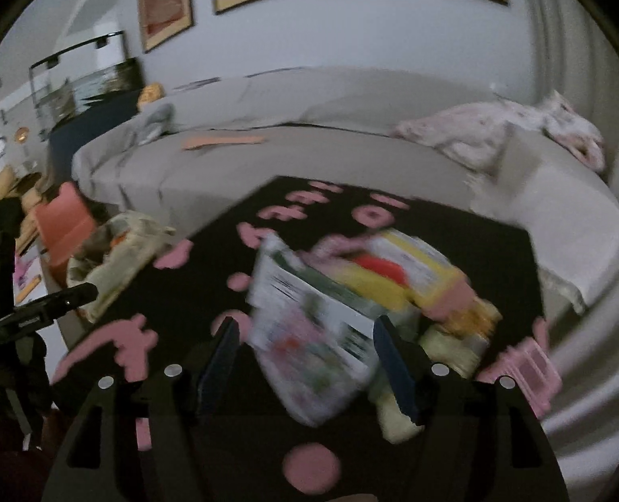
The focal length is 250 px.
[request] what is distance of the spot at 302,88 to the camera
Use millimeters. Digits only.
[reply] 937
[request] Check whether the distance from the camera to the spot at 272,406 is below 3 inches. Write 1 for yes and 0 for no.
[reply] 0
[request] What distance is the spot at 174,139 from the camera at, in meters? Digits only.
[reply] 1.136
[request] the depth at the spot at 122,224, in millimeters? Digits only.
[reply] 453
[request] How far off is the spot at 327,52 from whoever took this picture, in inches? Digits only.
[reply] 37.5
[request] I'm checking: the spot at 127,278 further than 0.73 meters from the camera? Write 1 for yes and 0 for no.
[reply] 0
